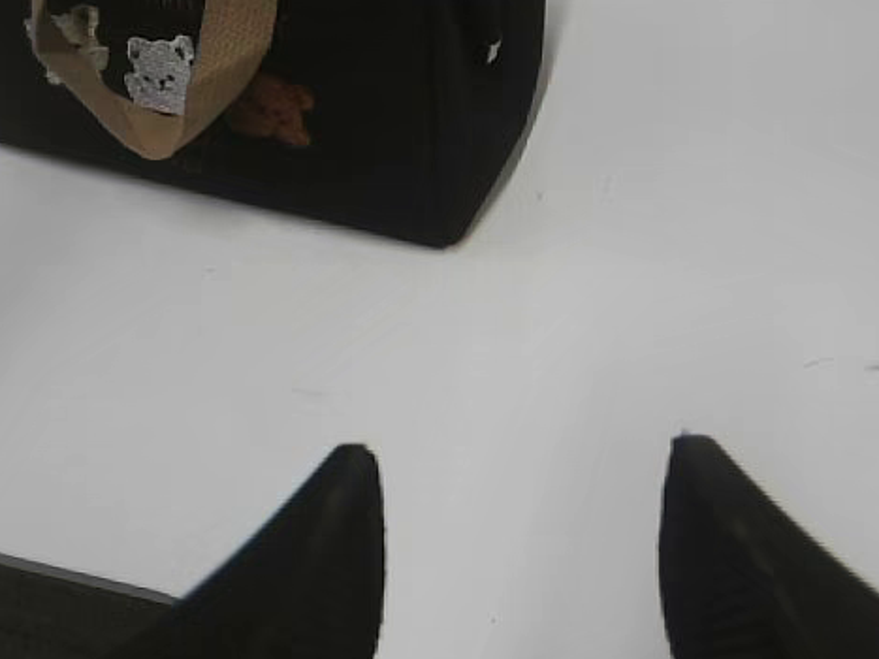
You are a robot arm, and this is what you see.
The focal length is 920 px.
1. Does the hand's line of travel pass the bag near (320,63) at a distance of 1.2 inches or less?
No.
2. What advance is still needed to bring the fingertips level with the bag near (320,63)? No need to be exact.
About 11 inches along the axis.
